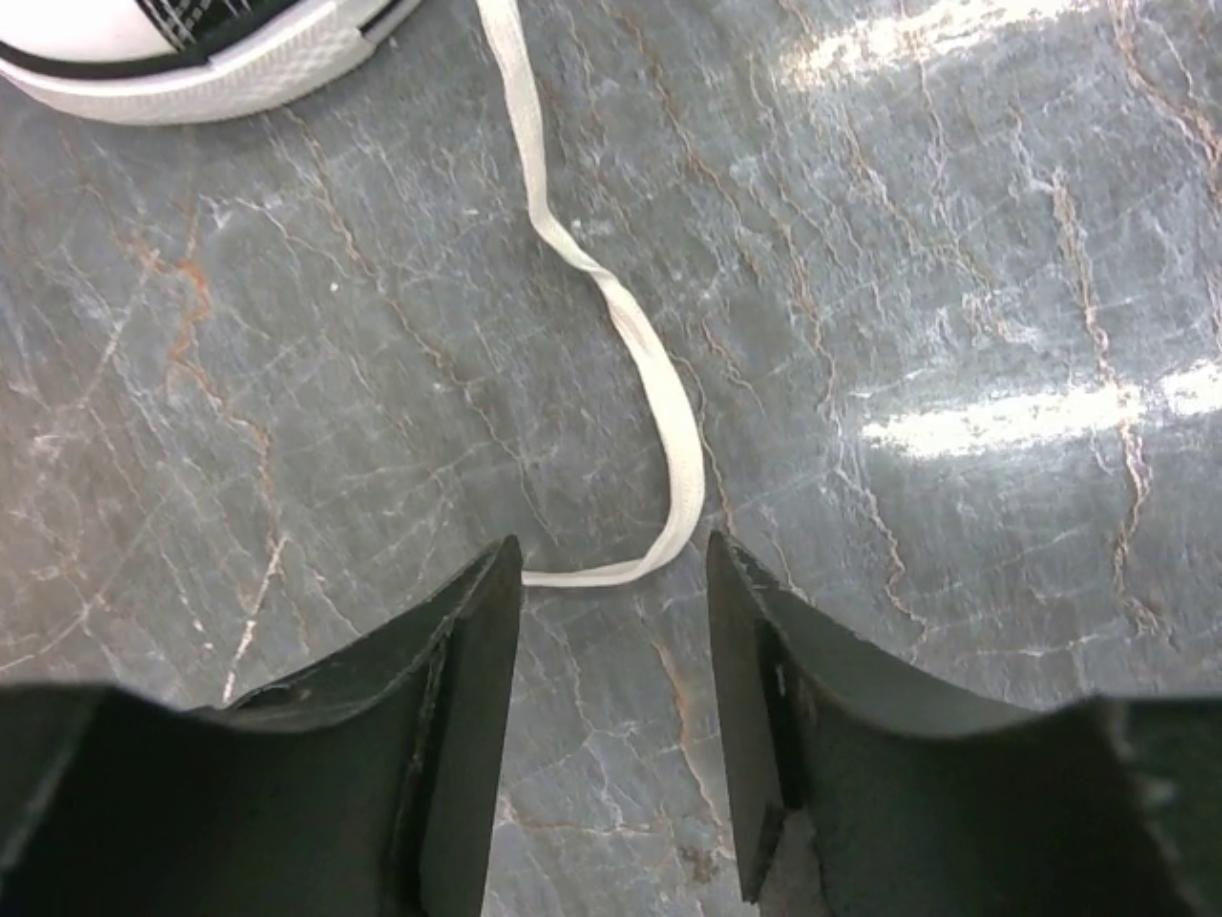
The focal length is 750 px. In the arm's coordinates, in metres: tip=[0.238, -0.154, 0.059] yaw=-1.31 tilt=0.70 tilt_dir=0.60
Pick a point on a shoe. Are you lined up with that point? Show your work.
Shoe: pixel (125, 62)
Going straight down, the gripper lands at: (665, 492)
Gap right in the image ≈ -0.115 m
Gap up in the image ≈ 0.101 m
Image right, in the arm's axes = (cos(yaw), sin(yaw)) = (cos(-1.31), sin(-1.31)) = (0.258, -0.966)
Image up, in the arm's axes = (-sin(yaw), cos(yaw)) = (0.966, 0.258)
Move = gap right × image right + gap up × image up = -0.115 × (0.258, -0.966) + 0.101 × (0.966, 0.258) = (0.068, 0.137) m
New position = tip + move = (0.238, -0.154) + (0.068, 0.137) = (0.306, -0.017) m
Length of the move = √(0.068² + 0.137²) = 0.153 m
Lined up (within 0.02 m)? 0.153 ≥ 0.02, so no
